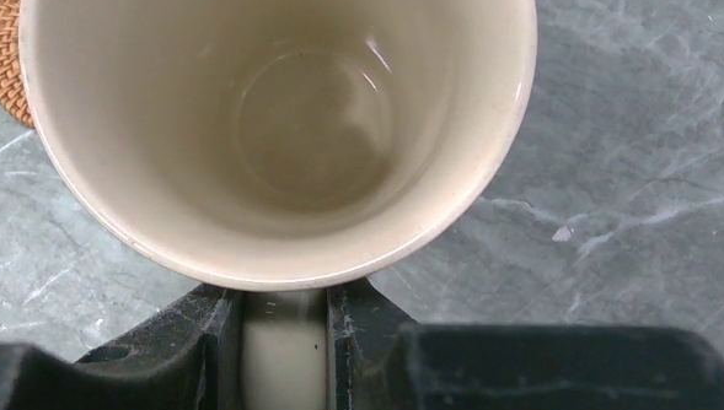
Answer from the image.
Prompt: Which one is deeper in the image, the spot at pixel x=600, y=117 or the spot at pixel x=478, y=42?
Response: the spot at pixel x=600, y=117

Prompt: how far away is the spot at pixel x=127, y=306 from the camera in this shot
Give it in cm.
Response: About 27.4 cm.

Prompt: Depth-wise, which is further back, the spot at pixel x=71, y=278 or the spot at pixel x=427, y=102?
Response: It would be the spot at pixel x=71, y=278.

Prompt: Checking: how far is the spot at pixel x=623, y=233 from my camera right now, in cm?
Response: The depth is 29.7 cm.

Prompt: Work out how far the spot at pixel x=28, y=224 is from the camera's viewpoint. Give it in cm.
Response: Approximately 27.2 cm.

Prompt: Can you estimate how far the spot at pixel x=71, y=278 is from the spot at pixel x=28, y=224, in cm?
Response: Approximately 3.8 cm.

